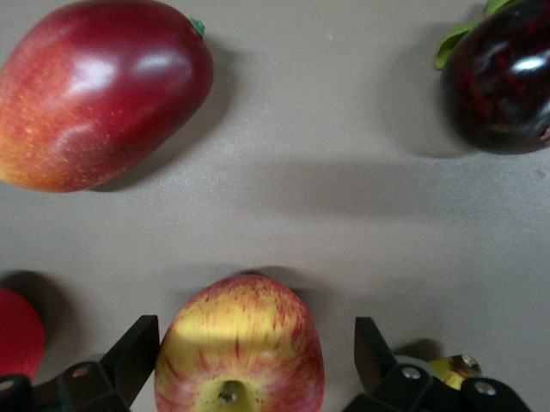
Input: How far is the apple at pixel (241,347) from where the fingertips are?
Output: 4.2 centimeters.
